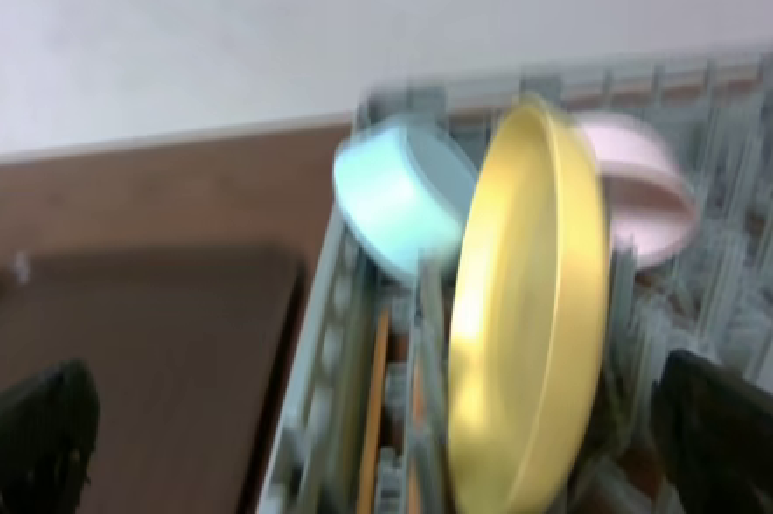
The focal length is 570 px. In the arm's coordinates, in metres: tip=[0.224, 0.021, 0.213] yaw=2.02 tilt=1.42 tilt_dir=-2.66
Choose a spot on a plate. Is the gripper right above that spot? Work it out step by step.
Plate: pixel (520, 305)
Spot straight below the gripper: below the picture
Offset right in the picture ≈ 0.054 m
Offset up in the picture ≈ 0.154 m
Picture right, in the arm's axes = (cos(yaw), sin(yaw)) = (cos(2.02), sin(2.02)) = (-0.434, 0.901)
Picture up, in the arm's axes = (-sin(yaw), cos(yaw)) = (-0.901, -0.434)
Move = offset right * picture right + offset up * picture up = 0.054 * (-0.434, 0.901) + 0.154 * (-0.901, -0.434) = (-0.162, -0.018) m
Goal = tip + move = (0.224, 0.021) + (-0.162, -0.018) = (0.062, 0.003) m
Length of the move = sqrt((-0.162)^2 + (-0.018)^2) = 0.163 m
Lined up (within 0.02 m)? 0.163 >= 0.02, so no
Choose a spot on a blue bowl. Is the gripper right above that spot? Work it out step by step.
Blue bowl: pixel (397, 189)
Spot straight below the gripper: below the picture
Offset right in the picture ≈ -0.001 m
Offset up in the picture ≈ 0.227 m
Picture right, in the arm's axes = (cos(yaw), sin(yaw)) = (cos(2.02), sin(2.02)) = (-0.434, 0.901)
Picture up, in the arm's axes = (-sin(yaw), cos(yaw)) = (-0.901, -0.434)
Move = offset right * picture right + offset up * picture up = -0.001 * (-0.434, 0.901) + 0.227 * (-0.901, -0.434) = (-0.204, -0.099) m
Goal = tip + move = (0.224, 0.021) + (-0.204, -0.099) = (0.020, -0.078) m
Length of the move = sqrt((-0.204)^2 + (-0.099)^2) = 0.227 m
Lined up (within 0.02 m)? 0.227 >= 0.02, so no
